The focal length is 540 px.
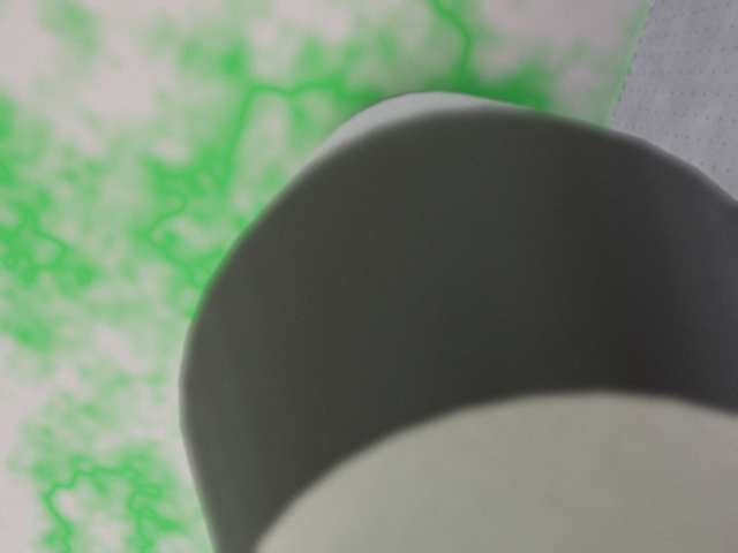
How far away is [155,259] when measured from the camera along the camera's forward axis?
0.11 meters

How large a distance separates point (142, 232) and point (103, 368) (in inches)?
1.36

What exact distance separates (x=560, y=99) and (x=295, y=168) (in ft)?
0.17

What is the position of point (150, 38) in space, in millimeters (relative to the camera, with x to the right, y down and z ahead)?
(-40, -43, 98)

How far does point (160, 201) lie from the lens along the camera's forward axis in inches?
4.25

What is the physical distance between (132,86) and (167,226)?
0.03 m

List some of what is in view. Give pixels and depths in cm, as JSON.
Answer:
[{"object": "bottle", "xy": [466, 323], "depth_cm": 2.4}]

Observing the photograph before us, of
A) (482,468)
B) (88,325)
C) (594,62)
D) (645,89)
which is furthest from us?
(645,89)

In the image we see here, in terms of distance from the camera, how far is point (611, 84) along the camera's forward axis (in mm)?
98

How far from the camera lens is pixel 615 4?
0.308 feet

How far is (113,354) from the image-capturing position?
0.12 meters

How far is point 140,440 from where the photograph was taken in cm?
12.8

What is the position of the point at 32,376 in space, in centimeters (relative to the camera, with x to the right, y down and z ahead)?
(-7.7, 2.3, 12.3)

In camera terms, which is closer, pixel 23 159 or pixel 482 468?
pixel 482 468

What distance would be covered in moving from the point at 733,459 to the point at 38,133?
12.0 cm

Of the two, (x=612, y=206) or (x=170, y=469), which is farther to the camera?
(x=170, y=469)

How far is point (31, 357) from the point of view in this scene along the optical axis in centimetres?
12.1

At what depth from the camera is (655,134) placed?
68.8 centimetres
